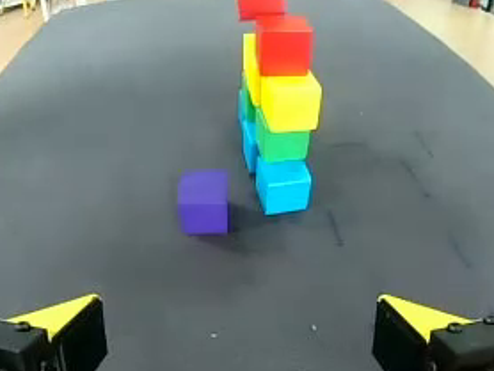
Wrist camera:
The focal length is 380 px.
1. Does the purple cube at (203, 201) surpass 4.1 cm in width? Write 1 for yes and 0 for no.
0
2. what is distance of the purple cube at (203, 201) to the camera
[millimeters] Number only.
225
